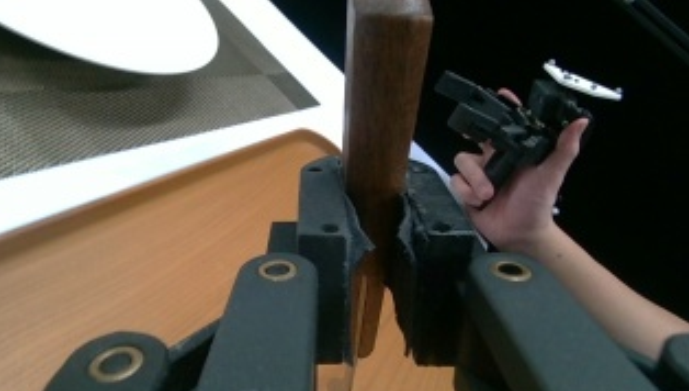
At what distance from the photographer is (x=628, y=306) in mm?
480

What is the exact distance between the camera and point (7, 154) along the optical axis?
206 mm

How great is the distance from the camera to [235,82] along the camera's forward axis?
1.330 feet

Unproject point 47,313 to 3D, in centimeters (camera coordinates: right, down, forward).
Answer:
(-11.0, 4.3, 16.8)

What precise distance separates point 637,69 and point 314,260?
4.061ft

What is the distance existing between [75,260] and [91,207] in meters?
0.024

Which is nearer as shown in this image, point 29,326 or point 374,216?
point 374,216

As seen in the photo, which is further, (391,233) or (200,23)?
(200,23)

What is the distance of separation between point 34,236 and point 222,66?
0.867ft

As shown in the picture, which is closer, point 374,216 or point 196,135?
point 374,216

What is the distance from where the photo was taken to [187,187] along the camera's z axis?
0.265 m

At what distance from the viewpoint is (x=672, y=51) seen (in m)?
1.049

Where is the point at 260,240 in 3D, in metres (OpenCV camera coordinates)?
(-0.050, 0.026, 0.277)

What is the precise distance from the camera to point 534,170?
0.486 meters

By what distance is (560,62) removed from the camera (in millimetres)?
1131

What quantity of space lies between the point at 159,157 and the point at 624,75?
1135mm

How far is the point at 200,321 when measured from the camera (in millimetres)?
212

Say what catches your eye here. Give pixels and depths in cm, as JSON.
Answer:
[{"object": "handle", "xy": [387, 60], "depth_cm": 8.1}]
